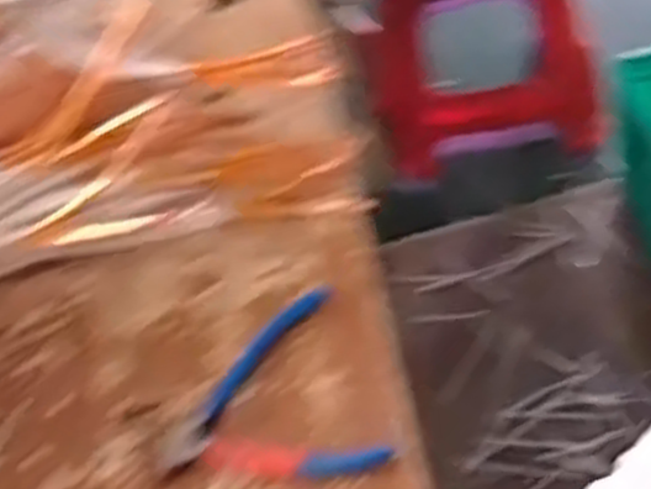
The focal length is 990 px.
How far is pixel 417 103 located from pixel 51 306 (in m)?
1.004

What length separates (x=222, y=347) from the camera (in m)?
0.646

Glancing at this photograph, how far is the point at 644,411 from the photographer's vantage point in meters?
1.149

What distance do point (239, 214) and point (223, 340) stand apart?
0.098m

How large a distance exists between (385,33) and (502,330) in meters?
0.547

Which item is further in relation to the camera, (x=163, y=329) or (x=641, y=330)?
(x=641, y=330)

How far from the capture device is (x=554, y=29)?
1555 mm

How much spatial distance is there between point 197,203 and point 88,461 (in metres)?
0.184

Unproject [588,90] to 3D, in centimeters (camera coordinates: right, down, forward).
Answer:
(43.9, -25.7, 160.0)

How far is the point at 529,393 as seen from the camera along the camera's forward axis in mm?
1240

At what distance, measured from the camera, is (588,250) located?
135.6 centimetres

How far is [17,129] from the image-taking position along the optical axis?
2.401 feet

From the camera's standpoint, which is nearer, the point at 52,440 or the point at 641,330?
the point at 52,440

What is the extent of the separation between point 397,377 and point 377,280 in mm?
81

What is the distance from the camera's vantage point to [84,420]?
25.27 inches

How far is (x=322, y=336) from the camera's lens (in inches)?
24.89

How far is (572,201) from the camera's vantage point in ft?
4.677

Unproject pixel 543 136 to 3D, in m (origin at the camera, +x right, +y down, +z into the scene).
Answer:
(0.365, -0.181, 1.617)

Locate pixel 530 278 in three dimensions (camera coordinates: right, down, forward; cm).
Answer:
(28.8, 4.7, 135.3)

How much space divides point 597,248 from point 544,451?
325 mm

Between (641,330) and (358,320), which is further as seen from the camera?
(641,330)
